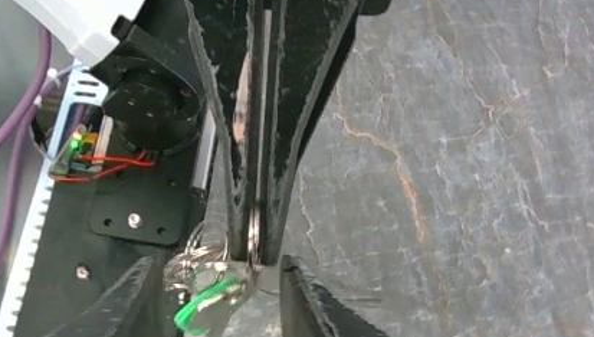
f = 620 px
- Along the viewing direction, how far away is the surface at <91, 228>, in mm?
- Roughly 441mm from the viewpoint.
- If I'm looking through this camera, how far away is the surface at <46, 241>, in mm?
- Its depth is about 438mm.
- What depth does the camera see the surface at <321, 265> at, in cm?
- It's 46.0cm away.
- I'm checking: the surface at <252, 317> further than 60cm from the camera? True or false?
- False.
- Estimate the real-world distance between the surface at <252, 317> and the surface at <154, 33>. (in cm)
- My estimate is 20.6cm.
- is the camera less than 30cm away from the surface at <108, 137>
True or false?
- False.
